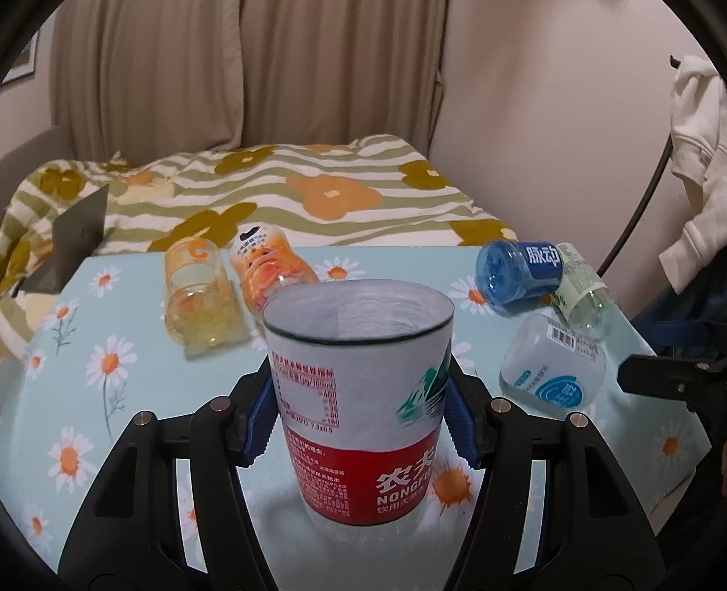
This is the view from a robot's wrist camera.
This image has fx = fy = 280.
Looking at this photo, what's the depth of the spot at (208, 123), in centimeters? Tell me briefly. Along the camera's viewing axis, the spot at (208, 123) is 100.8 cm out.
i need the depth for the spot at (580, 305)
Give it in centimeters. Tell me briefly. The depth of the spot at (580, 305) is 22.9 cm.
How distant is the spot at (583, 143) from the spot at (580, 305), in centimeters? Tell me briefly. From the spot at (580, 305) to the spot at (583, 143) it is 62.6 cm.
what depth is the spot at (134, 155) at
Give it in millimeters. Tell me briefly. From the viewpoint of this photo, the spot at (134, 155) is 1028 mm away.
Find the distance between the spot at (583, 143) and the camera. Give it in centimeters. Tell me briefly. In camera coordinates, the spot at (583, 143) has a depth of 51.0 cm.
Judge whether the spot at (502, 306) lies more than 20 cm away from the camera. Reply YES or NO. YES.
